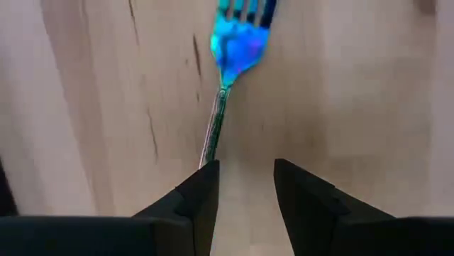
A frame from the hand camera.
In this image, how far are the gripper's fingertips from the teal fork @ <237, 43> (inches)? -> approximately 2.3 in
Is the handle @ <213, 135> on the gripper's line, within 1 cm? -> nope
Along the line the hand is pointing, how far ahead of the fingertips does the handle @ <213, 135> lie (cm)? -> approximately 0.7 cm
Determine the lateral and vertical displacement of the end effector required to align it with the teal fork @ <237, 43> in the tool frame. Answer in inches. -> left by 0.2 in; up by 2.2 in
